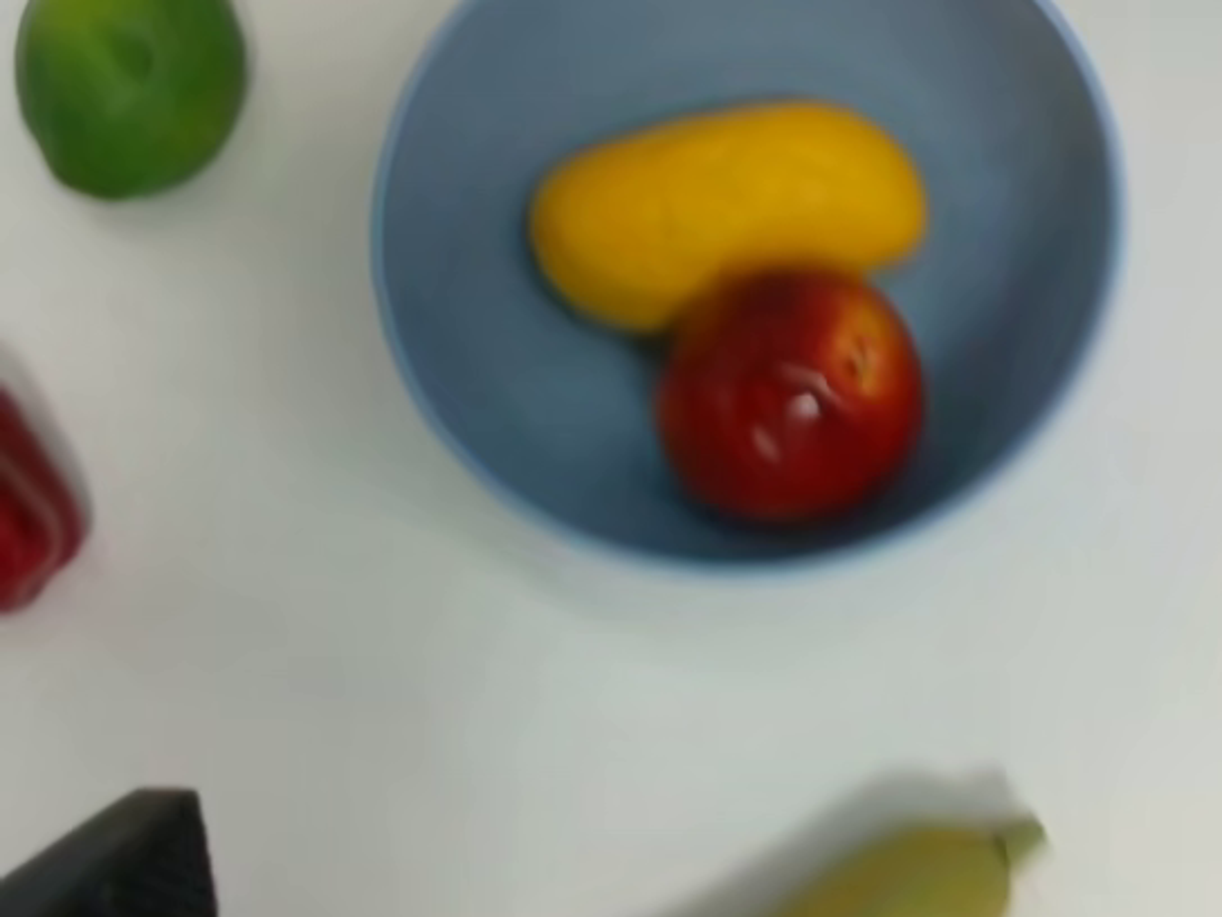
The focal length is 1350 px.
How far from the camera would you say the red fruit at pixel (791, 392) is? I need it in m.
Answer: 0.354
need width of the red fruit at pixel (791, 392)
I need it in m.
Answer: 0.072
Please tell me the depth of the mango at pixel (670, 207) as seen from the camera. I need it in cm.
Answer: 37.5
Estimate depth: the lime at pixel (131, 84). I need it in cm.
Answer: 39.2
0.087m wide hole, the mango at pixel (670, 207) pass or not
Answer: Yep.
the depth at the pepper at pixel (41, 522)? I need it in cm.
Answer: 39.5
